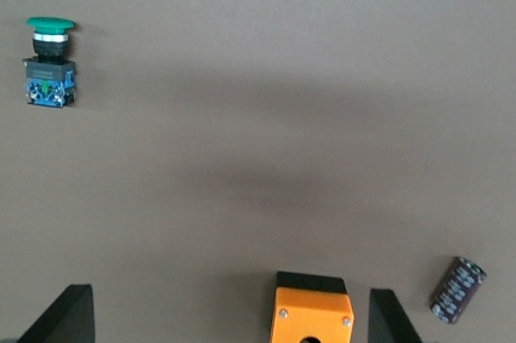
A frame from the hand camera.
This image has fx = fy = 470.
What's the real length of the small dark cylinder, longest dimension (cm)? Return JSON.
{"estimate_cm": 7}
